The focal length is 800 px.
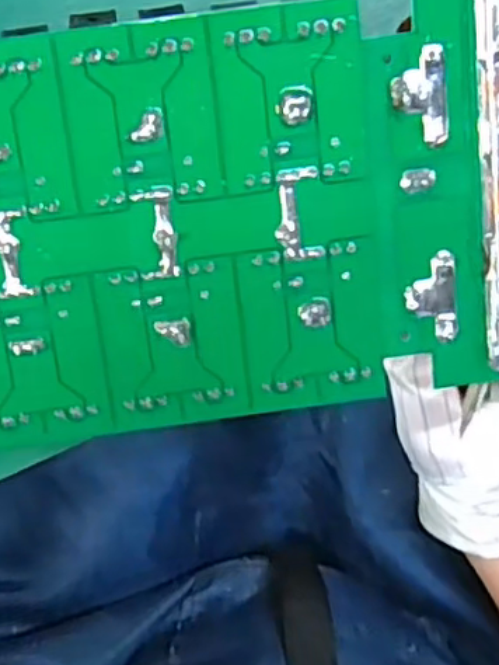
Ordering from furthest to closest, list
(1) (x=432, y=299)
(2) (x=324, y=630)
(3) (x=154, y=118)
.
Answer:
(2) (x=324, y=630)
(1) (x=432, y=299)
(3) (x=154, y=118)

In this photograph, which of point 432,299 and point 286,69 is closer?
point 286,69

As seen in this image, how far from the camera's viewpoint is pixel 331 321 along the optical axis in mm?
268

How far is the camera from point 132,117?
24.2cm

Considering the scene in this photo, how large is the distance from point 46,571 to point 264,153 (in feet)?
0.806

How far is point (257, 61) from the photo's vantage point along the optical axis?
0.241m

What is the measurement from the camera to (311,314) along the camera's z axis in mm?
266

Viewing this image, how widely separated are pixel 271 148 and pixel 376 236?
0.147 ft

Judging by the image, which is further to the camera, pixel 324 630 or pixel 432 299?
pixel 324 630

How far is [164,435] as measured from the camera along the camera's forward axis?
1.246 ft

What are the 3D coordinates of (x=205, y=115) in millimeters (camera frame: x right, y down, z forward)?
(-14, -67, 244)

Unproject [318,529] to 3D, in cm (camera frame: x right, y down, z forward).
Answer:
(3.7, 10.7, 44.8)

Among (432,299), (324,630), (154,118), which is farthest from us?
(324,630)

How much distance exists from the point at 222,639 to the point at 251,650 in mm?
17

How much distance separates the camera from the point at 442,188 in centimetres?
25.9

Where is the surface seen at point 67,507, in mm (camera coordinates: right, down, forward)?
(-88, 84, 387)

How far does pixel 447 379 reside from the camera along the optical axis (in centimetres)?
27.7

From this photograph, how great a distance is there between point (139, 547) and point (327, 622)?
0.318ft

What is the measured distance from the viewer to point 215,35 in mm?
237

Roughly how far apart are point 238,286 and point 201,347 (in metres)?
0.024

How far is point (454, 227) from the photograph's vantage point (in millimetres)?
264

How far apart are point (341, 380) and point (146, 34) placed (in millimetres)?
128

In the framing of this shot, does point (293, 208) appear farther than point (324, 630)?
No
